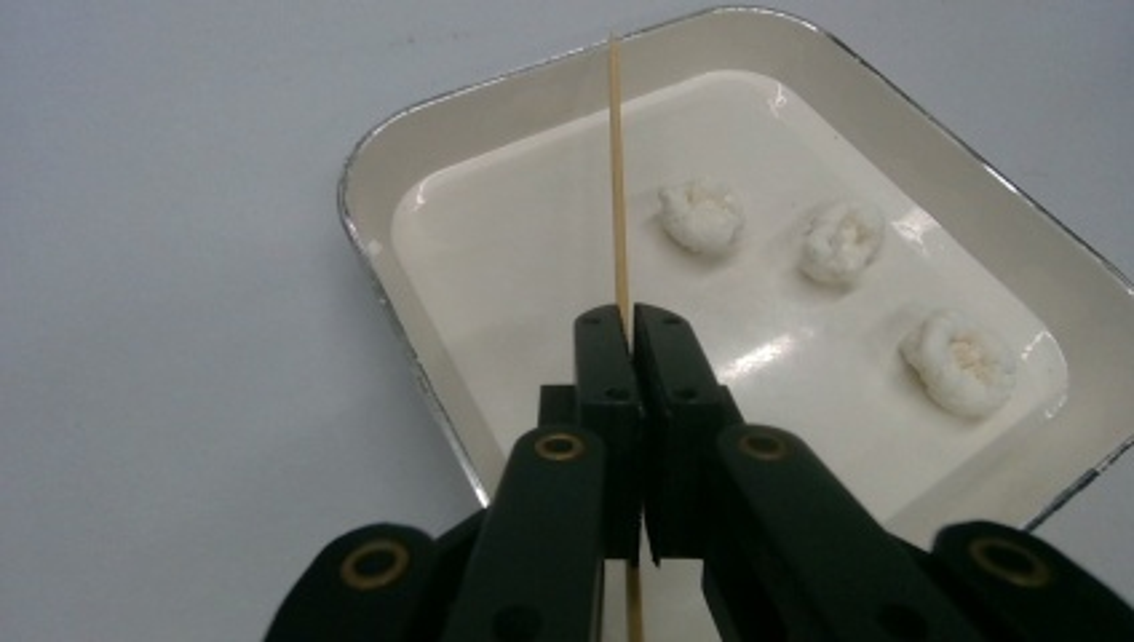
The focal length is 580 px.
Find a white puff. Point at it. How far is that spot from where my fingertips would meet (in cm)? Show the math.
Where the fingertips would meet: pixel (620, 354), depth ≈ 11.2 cm
White puff: pixel (961, 362), depth ≈ 12.7 cm
Forward = object depth − fingertip depth = 12.7 − 11.2 = 1.5 cm
Right of the fingertips ≈ 7.7 cm
Down from the fingertips ≈ 0.3 cm
Distance = √(forward² + right² + down²) = √(1.5² + 7.7² + 0.3²) = 7.9 cm
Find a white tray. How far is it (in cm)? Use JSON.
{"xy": [760, 111], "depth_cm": 17.8}
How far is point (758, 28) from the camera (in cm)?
17.7
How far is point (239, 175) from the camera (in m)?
0.157
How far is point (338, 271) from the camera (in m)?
0.143
